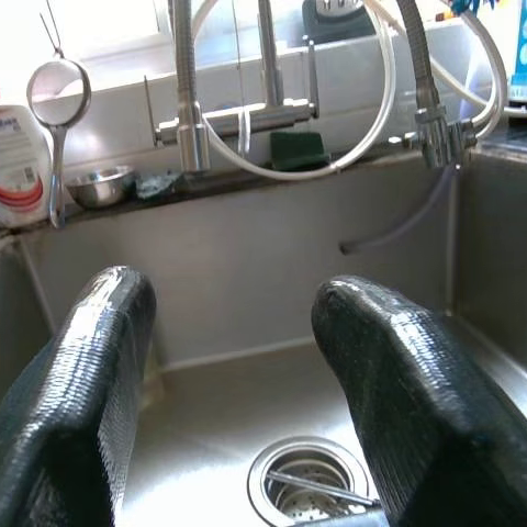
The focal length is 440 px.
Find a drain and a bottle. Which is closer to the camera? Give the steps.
Drain: pixel (318, 460), depth ≈ 43.0 cm
Bottle: pixel (1, 142), depth ≈ 47.7 cm
Comparison: 43.0 < 47.7
Closer: drain
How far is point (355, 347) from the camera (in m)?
0.08
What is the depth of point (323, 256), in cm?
55.3
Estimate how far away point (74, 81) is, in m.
0.51
